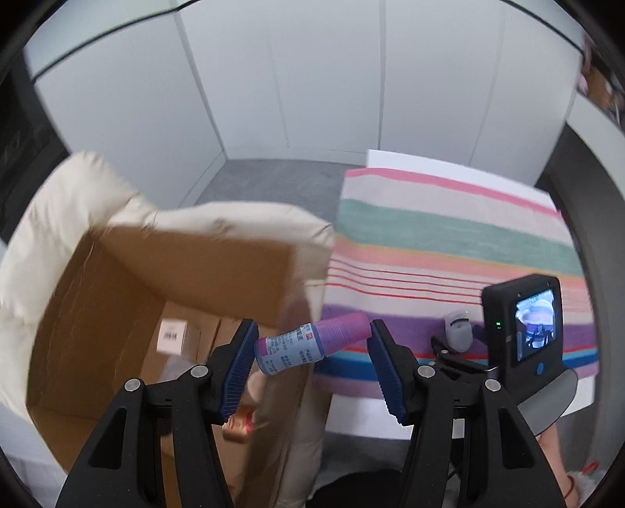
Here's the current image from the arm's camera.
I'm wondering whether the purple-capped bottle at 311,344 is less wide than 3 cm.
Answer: yes
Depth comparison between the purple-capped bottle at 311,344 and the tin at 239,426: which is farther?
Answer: the tin
